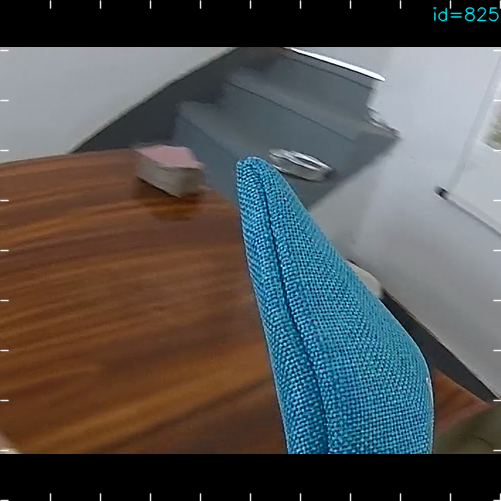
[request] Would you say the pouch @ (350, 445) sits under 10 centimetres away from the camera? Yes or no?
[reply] Yes
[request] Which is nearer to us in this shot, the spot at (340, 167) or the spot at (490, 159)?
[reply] The spot at (490, 159)
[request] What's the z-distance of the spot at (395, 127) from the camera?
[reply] About 146 centimetres
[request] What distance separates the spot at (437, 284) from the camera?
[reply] About 134 centimetres
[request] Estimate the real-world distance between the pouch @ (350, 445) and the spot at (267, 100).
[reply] About 182 centimetres
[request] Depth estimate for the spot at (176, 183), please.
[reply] About 64 centimetres
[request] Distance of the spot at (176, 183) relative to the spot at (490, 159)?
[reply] About 97 centimetres
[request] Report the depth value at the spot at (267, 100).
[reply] About 176 centimetres
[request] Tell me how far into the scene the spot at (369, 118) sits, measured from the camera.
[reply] About 158 centimetres
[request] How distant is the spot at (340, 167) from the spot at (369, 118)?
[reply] About 31 centimetres
